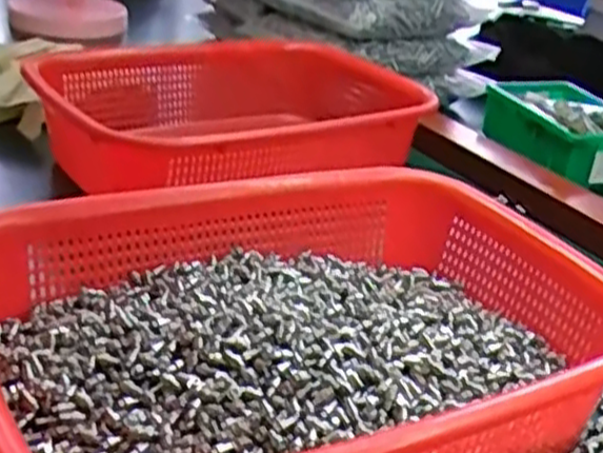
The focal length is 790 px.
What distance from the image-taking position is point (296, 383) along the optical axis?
33.3 cm

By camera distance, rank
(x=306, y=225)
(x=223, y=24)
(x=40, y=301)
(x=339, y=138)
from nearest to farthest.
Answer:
(x=40, y=301)
(x=306, y=225)
(x=339, y=138)
(x=223, y=24)

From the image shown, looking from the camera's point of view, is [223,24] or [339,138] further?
[223,24]

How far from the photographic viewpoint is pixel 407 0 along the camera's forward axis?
771mm

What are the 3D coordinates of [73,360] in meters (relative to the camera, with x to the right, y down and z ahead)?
(-0.097, 0.057, 0.341)

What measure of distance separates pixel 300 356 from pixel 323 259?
0.12 m

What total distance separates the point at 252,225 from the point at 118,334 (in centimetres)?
11.5

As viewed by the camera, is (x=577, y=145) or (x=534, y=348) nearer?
(x=534, y=348)

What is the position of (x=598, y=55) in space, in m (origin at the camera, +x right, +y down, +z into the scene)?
(0.355, -0.205, 0.934)

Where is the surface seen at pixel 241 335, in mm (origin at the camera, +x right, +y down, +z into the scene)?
(-26, 48, 349)

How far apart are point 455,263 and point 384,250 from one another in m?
0.05

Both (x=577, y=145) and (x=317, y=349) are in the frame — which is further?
(x=577, y=145)

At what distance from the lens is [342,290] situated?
1.374ft

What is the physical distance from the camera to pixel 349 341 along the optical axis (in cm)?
36.7

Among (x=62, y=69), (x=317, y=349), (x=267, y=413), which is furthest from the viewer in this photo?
(x=62, y=69)

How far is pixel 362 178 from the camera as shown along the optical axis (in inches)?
18.62

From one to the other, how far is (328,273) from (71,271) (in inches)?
5.33

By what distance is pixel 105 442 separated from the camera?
304 mm

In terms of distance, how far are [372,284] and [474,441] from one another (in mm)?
141

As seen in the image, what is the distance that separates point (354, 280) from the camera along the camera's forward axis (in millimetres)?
432

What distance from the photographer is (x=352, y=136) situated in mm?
586

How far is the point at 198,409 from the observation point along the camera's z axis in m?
0.32

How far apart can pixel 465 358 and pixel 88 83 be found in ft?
1.38
